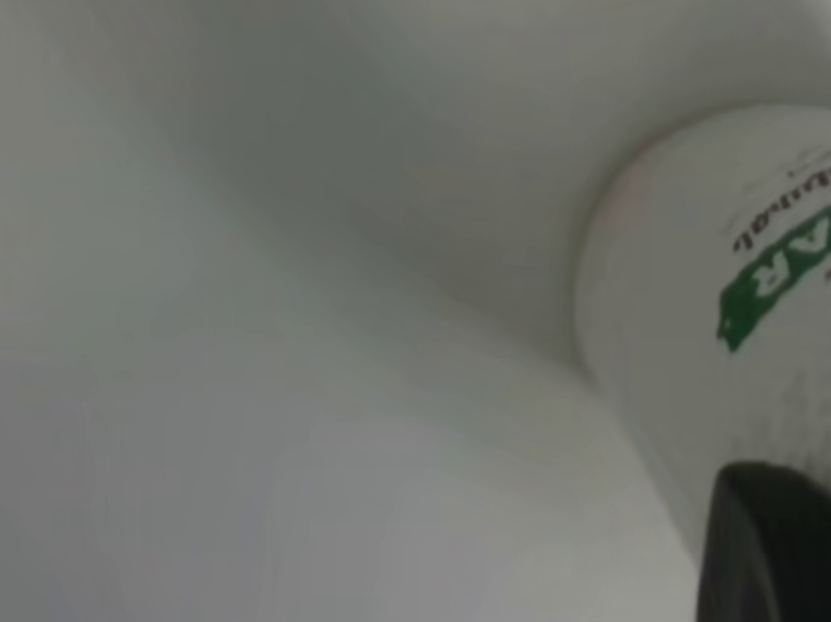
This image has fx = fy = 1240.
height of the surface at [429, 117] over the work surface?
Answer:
~0.0cm
